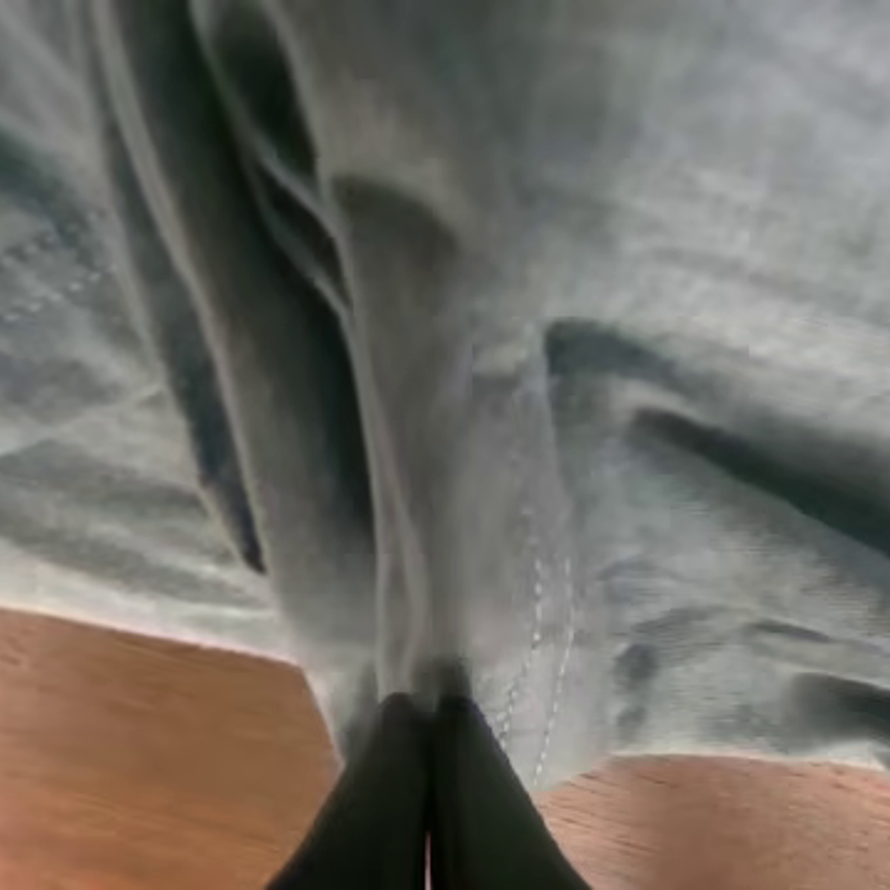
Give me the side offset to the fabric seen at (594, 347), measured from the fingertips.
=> I'd say 20 mm right.
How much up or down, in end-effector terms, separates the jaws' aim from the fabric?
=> Around 42 mm up, I think.
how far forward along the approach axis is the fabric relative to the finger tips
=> About 18 mm.
